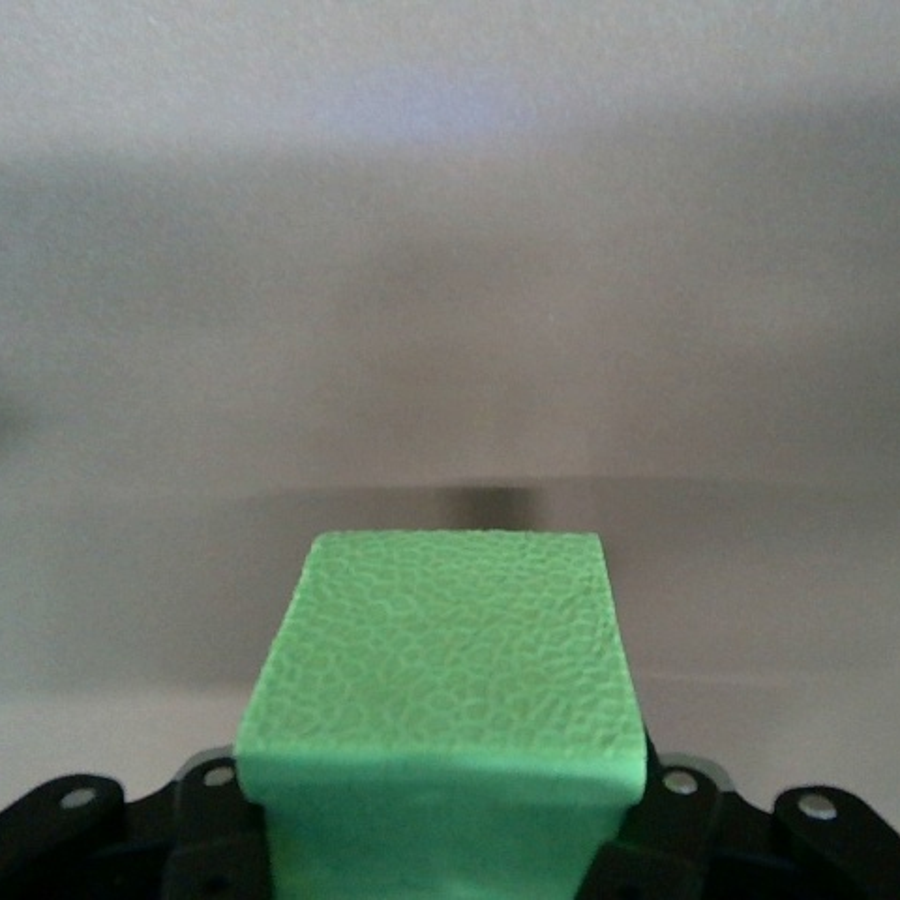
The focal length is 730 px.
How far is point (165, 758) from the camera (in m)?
0.228
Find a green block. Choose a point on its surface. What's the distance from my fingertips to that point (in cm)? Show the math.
Where the fingertips would meet: pixel (466, 732), depth ≈ 16.4 cm
Green block: pixel (441, 745), depth ≈ 10.3 cm
Ahead = object depth - fingertip depth = 10.3 - 16.4 = -6.1 cm
Right of the fingertips ≈ 0.0 cm
Down from the fingertips ≈ -2.1 cm
Straight-line distance = √(ahead² + right² + down²) = √((-6.1)² + 0.0² + (-2.1)²) = 6.5 cm
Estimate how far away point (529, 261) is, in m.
0.152
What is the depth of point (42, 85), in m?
0.135
